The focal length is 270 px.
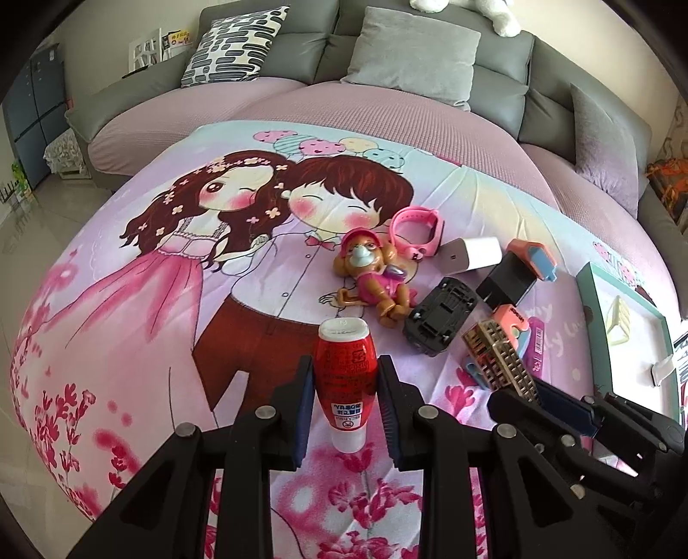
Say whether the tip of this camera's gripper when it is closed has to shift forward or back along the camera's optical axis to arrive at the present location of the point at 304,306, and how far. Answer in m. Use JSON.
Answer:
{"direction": "forward", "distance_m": 0.060}

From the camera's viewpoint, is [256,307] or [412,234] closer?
[256,307]

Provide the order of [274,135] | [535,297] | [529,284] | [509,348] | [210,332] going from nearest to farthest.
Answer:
[509,348] → [210,332] → [529,284] → [535,297] → [274,135]

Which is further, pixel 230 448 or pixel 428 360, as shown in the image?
pixel 428 360

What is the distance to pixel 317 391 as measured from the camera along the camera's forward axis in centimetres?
11.2

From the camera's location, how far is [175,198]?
9.40 inches

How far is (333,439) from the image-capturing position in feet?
0.40

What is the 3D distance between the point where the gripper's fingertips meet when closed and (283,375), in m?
0.05

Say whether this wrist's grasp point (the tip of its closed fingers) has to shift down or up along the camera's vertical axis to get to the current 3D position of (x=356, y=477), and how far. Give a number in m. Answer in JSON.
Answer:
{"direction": "down", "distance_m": 0.072}

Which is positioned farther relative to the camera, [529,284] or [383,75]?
[383,75]

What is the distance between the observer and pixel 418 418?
0.245 ft

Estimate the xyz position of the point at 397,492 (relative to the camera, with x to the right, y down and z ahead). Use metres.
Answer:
(0.032, 0.118, 0.124)

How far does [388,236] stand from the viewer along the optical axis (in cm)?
23.9

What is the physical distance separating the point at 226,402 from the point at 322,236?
0.513ft

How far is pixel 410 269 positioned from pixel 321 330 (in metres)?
0.14

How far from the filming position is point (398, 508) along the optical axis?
117 millimetres

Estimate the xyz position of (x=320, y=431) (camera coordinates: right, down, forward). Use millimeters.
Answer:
(-13, 81, 144)

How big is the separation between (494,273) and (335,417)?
17.5 cm

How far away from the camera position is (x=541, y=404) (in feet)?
0.34

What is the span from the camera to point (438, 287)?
19.0cm

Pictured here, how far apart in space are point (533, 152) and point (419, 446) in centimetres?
97.9

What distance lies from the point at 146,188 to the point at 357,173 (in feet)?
0.89

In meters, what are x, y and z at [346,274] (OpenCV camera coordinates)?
(0.003, -0.017, 0.205)

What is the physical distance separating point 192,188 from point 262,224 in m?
0.11

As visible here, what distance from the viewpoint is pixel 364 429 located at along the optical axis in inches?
4.71

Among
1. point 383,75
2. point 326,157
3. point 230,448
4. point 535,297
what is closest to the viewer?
point 230,448

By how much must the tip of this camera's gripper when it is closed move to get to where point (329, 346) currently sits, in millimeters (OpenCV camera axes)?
(-5, -15, -29)
